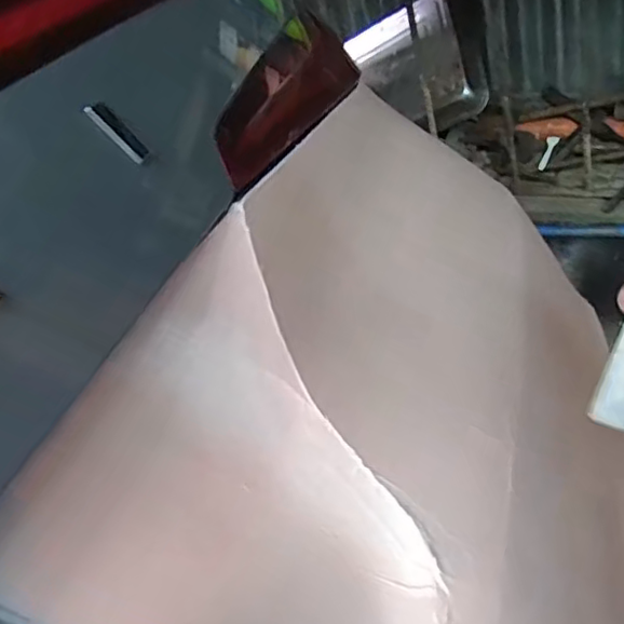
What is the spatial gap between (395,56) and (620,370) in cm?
109.8

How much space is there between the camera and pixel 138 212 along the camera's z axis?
73.3 centimetres

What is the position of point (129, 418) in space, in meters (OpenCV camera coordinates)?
(-0.074, 0.043, 0.330)

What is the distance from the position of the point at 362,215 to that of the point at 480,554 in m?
0.23

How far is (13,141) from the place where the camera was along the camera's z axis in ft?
2.20

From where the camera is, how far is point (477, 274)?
0.49m

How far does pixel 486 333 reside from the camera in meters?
0.45

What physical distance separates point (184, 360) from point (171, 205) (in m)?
0.43

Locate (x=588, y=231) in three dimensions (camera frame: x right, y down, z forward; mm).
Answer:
(502, -146, 1126)

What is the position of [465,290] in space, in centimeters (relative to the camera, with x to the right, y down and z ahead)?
(11.2, -1.6, 46.8)

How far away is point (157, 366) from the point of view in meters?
0.34

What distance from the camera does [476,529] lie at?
34.8cm

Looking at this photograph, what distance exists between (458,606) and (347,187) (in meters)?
0.27

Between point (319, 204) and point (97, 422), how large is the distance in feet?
0.60

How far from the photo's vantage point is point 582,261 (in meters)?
1.23

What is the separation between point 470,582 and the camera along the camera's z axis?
0.33m

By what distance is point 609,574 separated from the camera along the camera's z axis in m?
0.40
